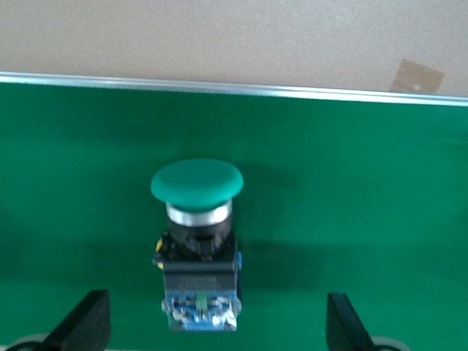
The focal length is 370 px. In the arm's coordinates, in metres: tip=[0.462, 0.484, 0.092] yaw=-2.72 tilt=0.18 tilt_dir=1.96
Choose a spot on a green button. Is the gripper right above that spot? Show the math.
Green button: at (196, 243)
Spot straight below the gripper: (222, 296)
Gap right in the image ≈ -0.010 m
Gap up in the image ≈ 0.026 m
Image right, in the arm's axes = (cos(yaw), sin(yaw)) = (cos(-2.72), sin(-2.72)) = (-0.912, -0.409)
Image up, in the arm's axes = (-sin(yaw), cos(yaw)) = (0.409, -0.912)
Move = gap right * image right + gap up * image up = -0.010 * (-0.912, -0.409) + 0.026 * (0.409, -0.912) = (0.020, -0.020) m
New position = tip + move = (0.462, 0.484) + (0.020, -0.020) = (0.482, 0.464) m
Length of the move = sqrt(0.020^2 + (-0.020)^2) = 0.028 m
Lined up (within 0.02 m)? 0.028 >= 0.02, so no
